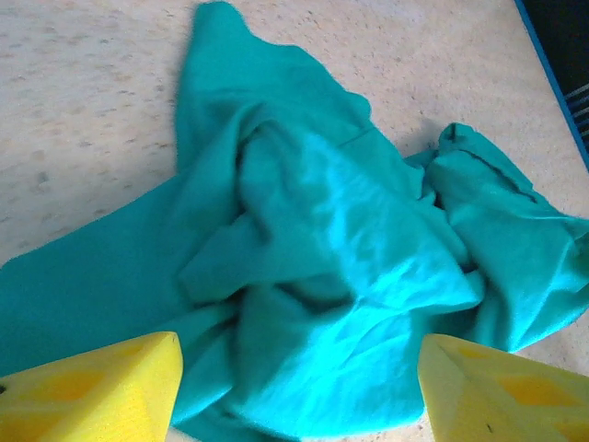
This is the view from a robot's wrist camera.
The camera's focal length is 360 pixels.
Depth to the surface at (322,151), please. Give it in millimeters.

Approximately 181 millimeters.

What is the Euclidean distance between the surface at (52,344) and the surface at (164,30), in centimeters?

Approximately 19.4 centimeters.

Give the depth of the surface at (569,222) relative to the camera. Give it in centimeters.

Approximately 24.4 centimeters.

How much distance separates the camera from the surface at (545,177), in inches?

Approximately 18.5 inches.

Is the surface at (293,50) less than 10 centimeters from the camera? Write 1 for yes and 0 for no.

0

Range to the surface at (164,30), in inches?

Approximately 9.1 inches.

